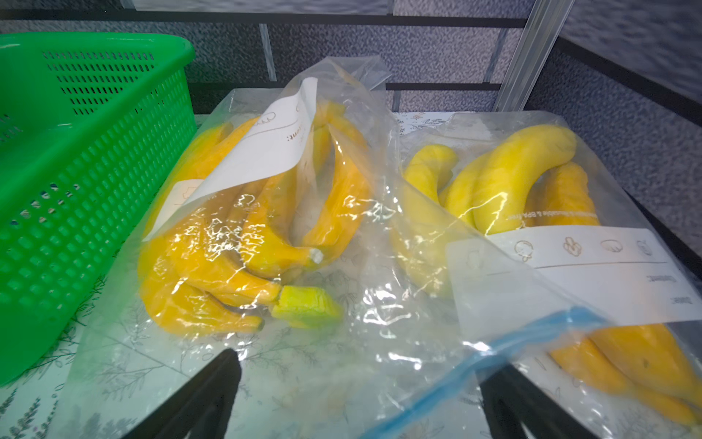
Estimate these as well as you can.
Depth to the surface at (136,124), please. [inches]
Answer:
8.3in.
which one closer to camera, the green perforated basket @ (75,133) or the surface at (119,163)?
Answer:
The green perforated basket @ (75,133).
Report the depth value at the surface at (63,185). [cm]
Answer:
15.3cm.
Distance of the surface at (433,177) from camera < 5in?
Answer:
No.
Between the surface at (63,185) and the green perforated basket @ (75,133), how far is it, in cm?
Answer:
3.1cm.
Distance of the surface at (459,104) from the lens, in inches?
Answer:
17.9in.
